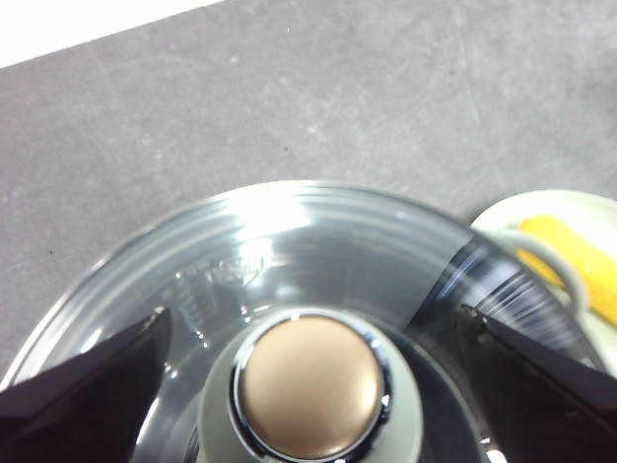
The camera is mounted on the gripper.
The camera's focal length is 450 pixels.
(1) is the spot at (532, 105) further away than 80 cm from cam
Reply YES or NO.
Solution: NO
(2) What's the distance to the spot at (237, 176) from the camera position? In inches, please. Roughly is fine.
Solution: 17 in
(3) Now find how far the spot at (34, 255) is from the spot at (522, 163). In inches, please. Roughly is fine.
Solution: 18 in
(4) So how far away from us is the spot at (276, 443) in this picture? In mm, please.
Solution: 115 mm
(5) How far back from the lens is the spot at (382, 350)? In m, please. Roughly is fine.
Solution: 0.13 m
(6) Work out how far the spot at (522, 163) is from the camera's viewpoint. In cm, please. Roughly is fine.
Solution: 43 cm
